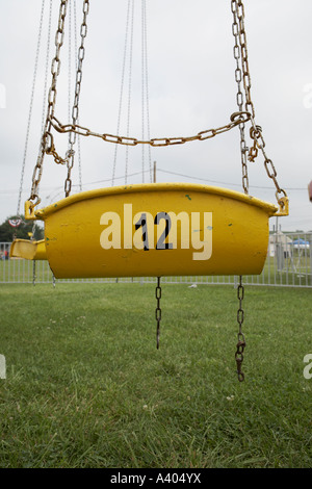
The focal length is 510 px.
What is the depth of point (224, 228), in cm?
101.2
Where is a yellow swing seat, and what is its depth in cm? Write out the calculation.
Pixel: (156, 231)
Endpoints: (27, 216), (266, 229)
Size in the image = √((266 - 27)² + (229 - 216)²) = 239 px
Real size ≈ 48.0 cm
Depth = focal length × real size / size in the image = 510 × 48.0 / 239 = 102.4 cm
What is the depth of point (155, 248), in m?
1.001
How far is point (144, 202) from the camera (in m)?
1.004
